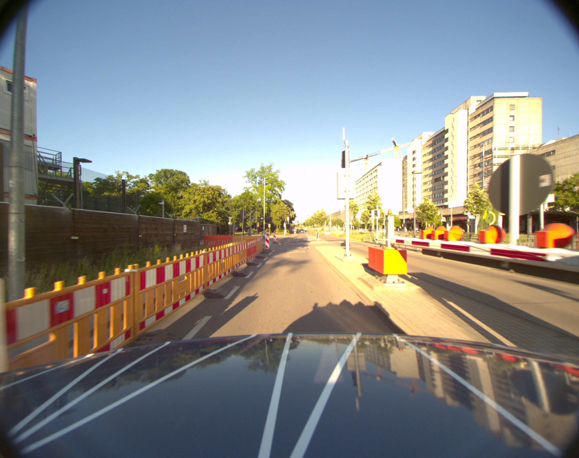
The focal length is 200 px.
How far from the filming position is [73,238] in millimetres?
5932

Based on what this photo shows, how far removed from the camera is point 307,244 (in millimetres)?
20309

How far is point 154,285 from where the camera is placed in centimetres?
313

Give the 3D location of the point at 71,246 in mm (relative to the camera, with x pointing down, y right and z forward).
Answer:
(443, -6317, 5854)

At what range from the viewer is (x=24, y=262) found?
15.9 ft

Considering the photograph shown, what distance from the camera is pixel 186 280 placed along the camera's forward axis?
12.9 ft

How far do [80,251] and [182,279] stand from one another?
485 cm

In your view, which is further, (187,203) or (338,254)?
(187,203)

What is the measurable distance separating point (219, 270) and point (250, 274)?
2.20m

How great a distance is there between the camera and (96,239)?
660 centimetres

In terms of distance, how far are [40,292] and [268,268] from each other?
6.39 m

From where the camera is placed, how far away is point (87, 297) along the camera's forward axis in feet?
6.97

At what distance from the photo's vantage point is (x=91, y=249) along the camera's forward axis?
6.45 m

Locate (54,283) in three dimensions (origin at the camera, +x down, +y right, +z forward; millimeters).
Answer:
(1351, -6086, 5244)

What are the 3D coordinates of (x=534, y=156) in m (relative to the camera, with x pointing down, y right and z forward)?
(-18.42, 60.55, 50.47)

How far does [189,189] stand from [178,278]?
79.7 metres

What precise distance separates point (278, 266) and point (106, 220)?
658 centimetres

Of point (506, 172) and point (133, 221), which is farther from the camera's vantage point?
point (506, 172)

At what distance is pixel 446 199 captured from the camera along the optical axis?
6608cm

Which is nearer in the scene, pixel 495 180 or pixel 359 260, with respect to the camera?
pixel 359 260

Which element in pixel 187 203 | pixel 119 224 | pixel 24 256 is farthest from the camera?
pixel 187 203

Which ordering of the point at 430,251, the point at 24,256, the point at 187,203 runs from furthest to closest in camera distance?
the point at 187,203 → the point at 24,256 → the point at 430,251

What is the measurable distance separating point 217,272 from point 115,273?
3470 millimetres
